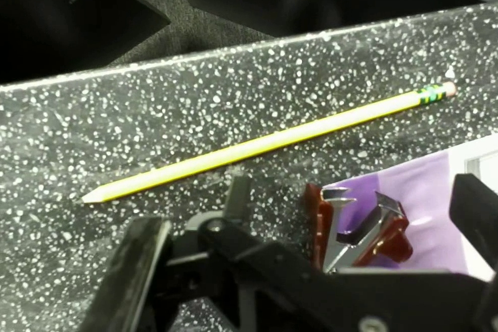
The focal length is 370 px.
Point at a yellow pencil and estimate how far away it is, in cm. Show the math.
Position in the image: (266, 142)
Endpoints: (82, 199), (455, 86)
Span in pixels = √((455 − 82)² + (199 − 86)²) = 390 px
True span ≈ 19.1 cm
Depth = focal length × true span / span in pixels = 370 × 19.1 / 390 = 18.1 cm
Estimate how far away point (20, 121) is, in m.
0.17
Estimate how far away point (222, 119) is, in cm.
18.0
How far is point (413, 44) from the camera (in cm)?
18.5
